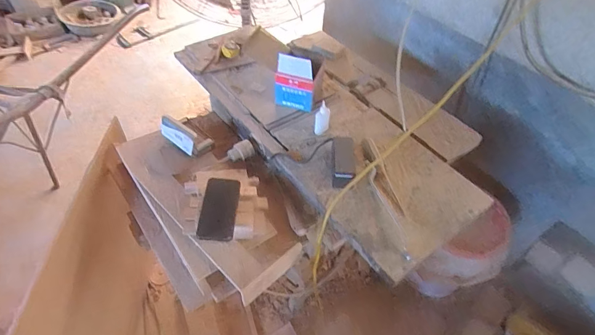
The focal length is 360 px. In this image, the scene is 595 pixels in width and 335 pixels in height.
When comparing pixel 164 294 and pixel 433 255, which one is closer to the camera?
pixel 433 255

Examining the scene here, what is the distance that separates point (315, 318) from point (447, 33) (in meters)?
1.087

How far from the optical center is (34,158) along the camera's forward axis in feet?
5.211

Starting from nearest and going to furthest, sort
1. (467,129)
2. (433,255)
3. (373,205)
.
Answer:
(373,205)
(467,129)
(433,255)

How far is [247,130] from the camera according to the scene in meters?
1.004

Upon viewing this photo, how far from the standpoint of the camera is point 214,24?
2479mm

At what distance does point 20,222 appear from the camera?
1493mm

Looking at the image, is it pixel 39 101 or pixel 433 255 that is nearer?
pixel 433 255

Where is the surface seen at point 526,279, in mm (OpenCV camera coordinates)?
(834, 408, 1316)

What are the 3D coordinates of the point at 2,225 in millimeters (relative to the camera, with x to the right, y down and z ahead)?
(-1208, 236, 1479)

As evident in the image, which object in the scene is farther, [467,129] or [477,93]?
[477,93]

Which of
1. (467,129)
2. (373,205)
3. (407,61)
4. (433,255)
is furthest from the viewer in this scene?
(407,61)

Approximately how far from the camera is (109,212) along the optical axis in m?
1.135

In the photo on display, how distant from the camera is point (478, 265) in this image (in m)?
1.136

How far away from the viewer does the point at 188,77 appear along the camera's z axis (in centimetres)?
215.2

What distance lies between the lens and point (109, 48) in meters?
2.271

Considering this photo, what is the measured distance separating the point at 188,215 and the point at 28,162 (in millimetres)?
1238

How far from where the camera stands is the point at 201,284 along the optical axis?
2.479ft

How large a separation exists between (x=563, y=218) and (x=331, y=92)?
0.875 metres

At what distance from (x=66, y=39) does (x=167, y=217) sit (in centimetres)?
202.6

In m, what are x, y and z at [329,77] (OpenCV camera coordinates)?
(0.102, -0.284, 1.142)

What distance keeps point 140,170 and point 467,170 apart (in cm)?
111.9

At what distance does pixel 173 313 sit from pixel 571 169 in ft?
4.665
